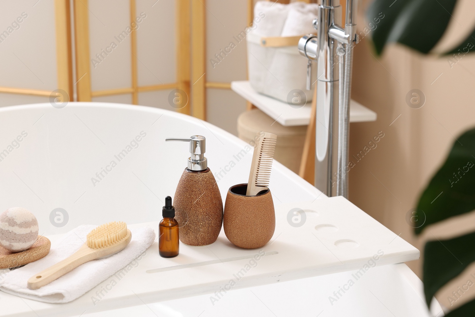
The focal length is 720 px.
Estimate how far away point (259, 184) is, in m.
1.156
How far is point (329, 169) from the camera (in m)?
1.705
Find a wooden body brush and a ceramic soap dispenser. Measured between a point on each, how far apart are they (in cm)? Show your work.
Wooden body brush: at (87, 252), depth ≈ 111.8 cm
Ceramic soap dispenser: at (197, 198), depth ≈ 114.0 cm
Difference in the image plane ≈ 18.9 cm
Depth difference = 114.0 - 111.8 = 2.2 cm
Total distance = √(difference in the image plane² + depth difference²) = √(18.9² + 2.2²) = 19.0 cm
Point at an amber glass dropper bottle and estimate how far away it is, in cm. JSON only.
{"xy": [168, 231], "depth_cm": 113.8}
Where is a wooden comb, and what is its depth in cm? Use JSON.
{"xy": [261, 163], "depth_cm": 115.5}
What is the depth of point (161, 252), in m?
1.145
